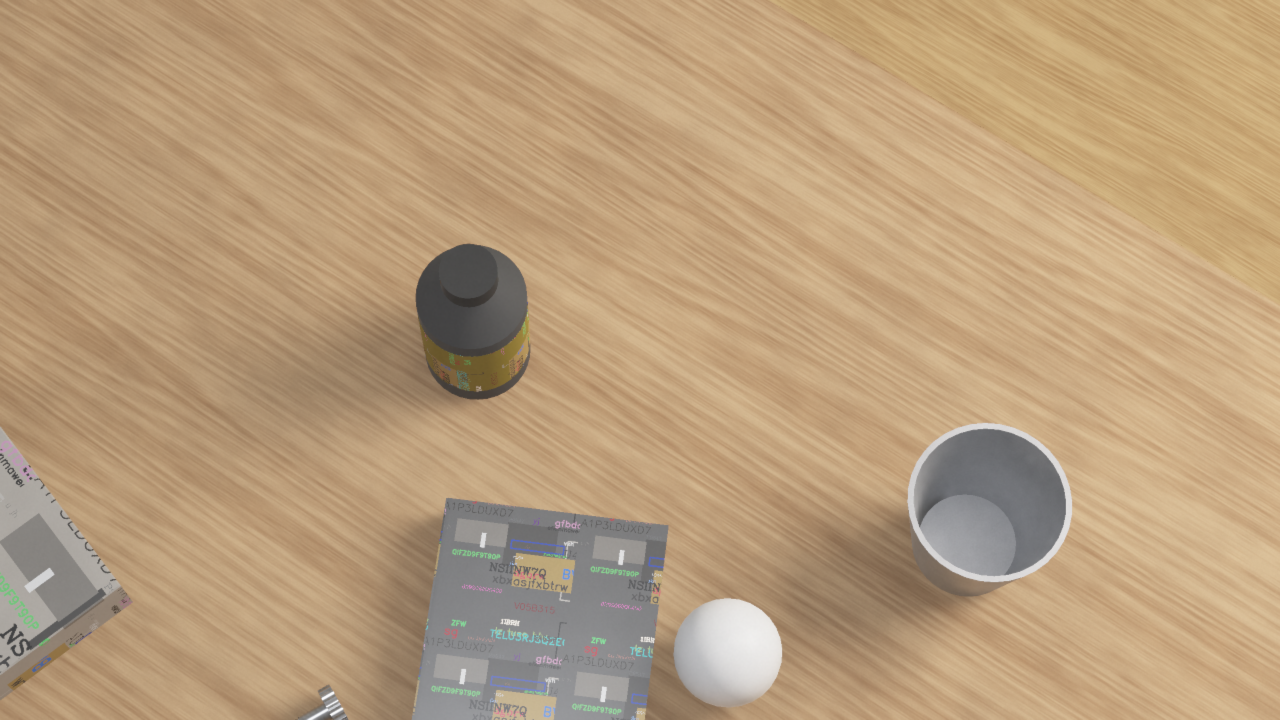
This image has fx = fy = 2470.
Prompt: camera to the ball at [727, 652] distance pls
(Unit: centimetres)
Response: roughly 127 centimetres

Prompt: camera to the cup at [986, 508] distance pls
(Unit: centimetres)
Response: roughly 135 centimetres

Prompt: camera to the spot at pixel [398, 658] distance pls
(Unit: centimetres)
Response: roughly 132 centimetres

